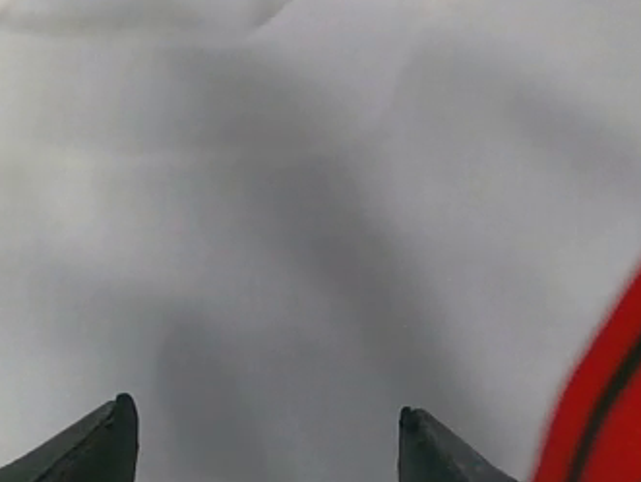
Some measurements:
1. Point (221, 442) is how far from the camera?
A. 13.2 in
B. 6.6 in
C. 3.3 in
B
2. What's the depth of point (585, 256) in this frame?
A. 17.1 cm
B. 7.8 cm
A
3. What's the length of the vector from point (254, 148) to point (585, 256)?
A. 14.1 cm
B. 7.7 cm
B
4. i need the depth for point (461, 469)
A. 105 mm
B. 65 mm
A
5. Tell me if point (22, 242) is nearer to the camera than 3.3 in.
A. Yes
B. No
B
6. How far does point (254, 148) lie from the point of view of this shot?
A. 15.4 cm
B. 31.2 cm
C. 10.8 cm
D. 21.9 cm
A
